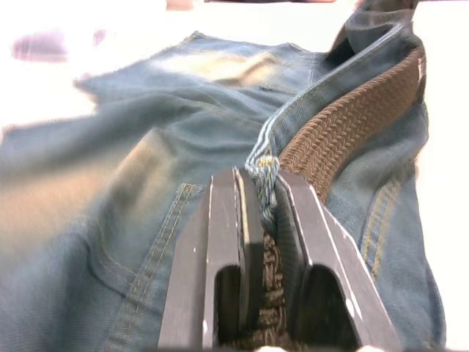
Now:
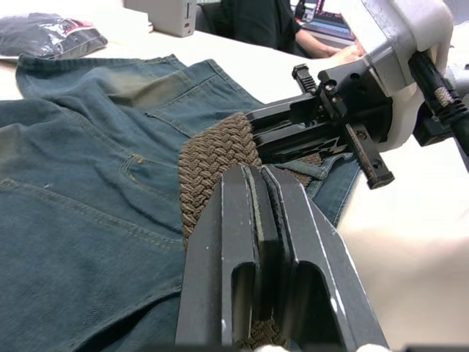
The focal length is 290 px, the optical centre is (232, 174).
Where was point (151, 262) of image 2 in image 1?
hidden
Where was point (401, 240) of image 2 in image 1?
out of view
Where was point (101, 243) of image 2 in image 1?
hidden
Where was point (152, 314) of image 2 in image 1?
hidden
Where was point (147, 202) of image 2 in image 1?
hidden
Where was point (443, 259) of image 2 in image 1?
out of view
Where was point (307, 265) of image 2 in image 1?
on the gripper
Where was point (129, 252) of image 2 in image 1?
hidden
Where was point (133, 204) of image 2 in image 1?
hidden
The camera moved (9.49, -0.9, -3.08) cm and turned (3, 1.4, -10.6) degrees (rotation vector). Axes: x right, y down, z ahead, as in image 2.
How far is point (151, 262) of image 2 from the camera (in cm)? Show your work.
In image 1: hidden, so can't triangulate
Estimated depth ≈ 19.2 cm
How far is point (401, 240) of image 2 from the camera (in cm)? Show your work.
In image 1: out of view, so can't triangulate
Estimated depth ≈ 26.3 cm
